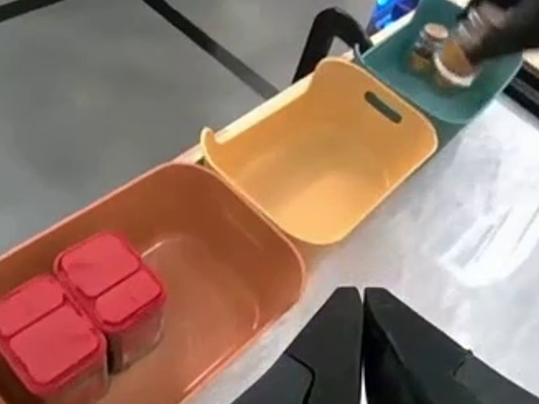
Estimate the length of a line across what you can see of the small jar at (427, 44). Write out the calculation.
True span ~ 6.1 cm
Edges: (414, 71), (438, 25)
Span in pixels = sqrt((438 - 414)**2 + (71 - 25)**2) = 52 px
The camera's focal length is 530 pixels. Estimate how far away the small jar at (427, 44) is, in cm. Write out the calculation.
Distance from the camera = focal length * true span / span in pixels = 530 * 6.1 / 52 = 62.2 cm
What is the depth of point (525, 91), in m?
0.708
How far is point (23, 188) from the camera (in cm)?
140.8
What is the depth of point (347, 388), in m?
0.065
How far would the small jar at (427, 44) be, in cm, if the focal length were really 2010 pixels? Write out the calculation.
Distance from the camera = focal length * true span / span in pixels = 2010 * 6.1 / 52 = 235.8 cm
